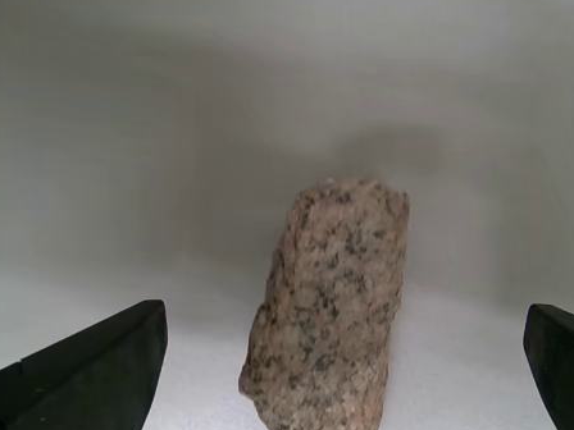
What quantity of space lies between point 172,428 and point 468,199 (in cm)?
10.3

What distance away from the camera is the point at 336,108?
136 millimetres

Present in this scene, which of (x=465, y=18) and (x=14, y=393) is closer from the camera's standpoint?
(x=14, y=393)

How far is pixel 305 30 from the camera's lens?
137 millimetres

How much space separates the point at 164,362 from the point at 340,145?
0.08m

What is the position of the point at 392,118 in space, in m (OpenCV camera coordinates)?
(0.029, -0.026, 0.135)

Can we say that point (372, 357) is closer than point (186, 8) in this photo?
Yes

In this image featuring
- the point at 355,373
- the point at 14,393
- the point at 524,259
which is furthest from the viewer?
the point at 524,259

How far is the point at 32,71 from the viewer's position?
144 mm

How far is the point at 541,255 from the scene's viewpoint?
0.427 ft

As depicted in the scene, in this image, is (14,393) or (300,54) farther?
(300,54)

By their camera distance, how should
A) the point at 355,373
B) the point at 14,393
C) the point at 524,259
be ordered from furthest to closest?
the point at 524,259, the point at 355,373, the point at 14,393

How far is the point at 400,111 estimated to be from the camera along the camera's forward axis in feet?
0.44

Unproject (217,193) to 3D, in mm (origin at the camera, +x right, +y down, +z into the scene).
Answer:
(-19, -6, 138)

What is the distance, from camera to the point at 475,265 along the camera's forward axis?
0.432ft

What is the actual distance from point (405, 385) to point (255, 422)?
4.3cm

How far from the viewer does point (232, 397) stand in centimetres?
13.7

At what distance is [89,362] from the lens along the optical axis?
3.00 inches

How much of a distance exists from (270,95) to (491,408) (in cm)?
10.4

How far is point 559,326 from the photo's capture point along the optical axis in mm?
91

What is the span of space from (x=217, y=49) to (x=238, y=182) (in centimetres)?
3.7

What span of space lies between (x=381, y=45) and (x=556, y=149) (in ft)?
0.18

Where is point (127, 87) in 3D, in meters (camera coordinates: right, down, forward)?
(-0.044, -0.036, 0.141)
